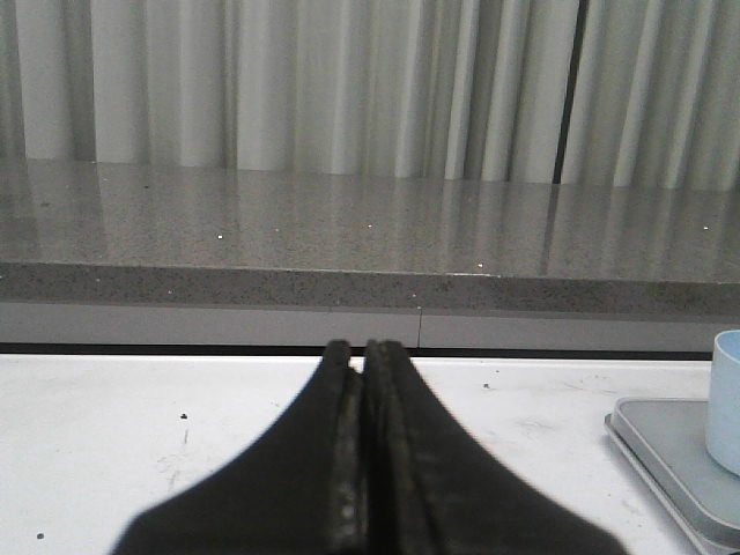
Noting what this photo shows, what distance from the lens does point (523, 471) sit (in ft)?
1.44

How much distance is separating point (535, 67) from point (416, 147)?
293mm

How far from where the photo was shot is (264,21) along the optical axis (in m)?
1.09

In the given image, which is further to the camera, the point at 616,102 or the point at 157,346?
the point at 616,102

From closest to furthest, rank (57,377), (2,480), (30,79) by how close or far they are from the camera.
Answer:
(2,480)
(57,377)
(30,79)

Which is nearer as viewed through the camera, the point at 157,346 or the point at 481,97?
the point at 157,346

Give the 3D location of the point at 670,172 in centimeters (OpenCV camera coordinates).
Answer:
(65.8, -17.3, 125.7)

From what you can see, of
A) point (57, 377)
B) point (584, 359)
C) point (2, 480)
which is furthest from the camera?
point (584, 359)

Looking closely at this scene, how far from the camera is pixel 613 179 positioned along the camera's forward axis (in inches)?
49.39

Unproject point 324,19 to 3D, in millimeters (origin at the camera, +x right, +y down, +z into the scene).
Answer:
(-91, -456, 1118)

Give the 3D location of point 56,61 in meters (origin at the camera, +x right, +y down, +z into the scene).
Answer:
(-0.600, -0.362, 1.091)

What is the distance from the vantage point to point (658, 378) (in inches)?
23.51

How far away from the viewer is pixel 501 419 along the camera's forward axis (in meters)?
0.51

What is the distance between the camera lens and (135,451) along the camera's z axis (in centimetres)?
43.5

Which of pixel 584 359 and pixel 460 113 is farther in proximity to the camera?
pixel 460 113

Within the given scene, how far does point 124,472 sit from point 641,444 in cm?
37.7

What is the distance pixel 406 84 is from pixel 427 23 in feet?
0.41

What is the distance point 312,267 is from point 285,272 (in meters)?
0.03

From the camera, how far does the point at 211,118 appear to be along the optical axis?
46.01 inches

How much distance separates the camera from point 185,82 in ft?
3.66

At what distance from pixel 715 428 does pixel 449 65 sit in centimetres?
93.8

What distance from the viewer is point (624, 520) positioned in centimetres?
39.2

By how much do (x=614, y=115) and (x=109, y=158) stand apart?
1.05 metres
